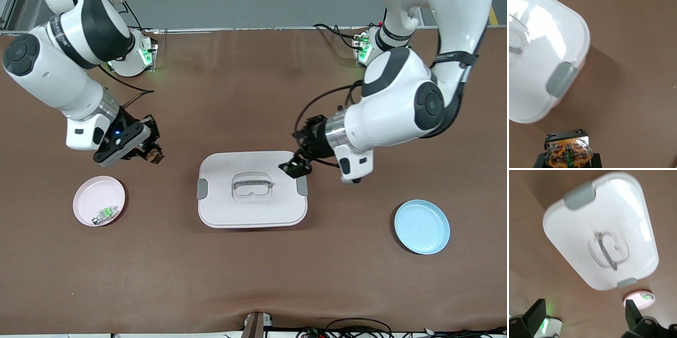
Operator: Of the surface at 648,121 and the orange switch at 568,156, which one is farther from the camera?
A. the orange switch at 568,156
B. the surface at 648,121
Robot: B
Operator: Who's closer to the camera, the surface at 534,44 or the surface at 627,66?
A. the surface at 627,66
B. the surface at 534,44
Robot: B
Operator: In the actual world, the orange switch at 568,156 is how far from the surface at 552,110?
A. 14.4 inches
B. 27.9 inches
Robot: A
